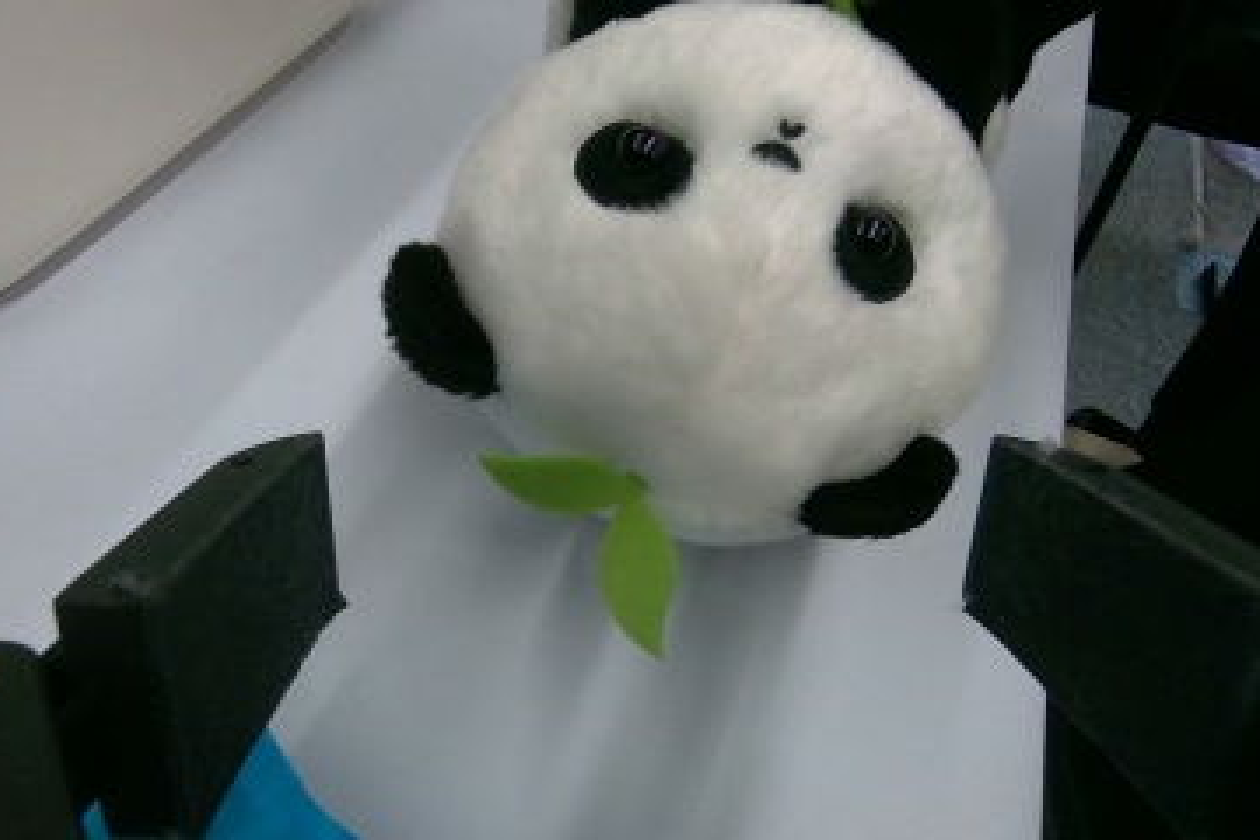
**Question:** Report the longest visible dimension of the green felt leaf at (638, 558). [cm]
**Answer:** 2.8 cm

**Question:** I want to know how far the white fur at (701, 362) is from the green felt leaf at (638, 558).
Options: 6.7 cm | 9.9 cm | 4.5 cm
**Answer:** 4.5 cm

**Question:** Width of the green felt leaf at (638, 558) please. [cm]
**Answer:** 1.6 cm

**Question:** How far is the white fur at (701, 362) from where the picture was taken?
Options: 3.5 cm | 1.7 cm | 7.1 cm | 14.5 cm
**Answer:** 14.5 cm

